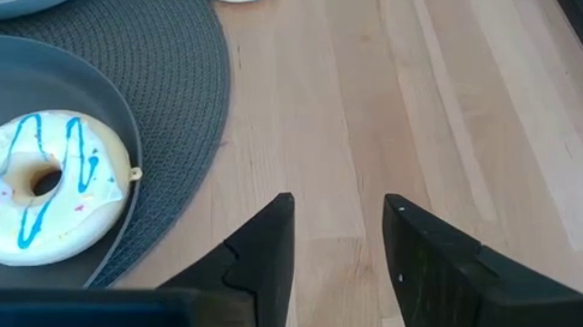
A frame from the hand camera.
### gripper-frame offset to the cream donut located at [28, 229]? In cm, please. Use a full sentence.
In the tool frame, the offset from the fingertips to the cream donut located at [28, 229] is 13 centimeters to the left, 4 centimeters down and 6 centimeters forward.

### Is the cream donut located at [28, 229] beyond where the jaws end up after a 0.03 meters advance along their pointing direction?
Yep

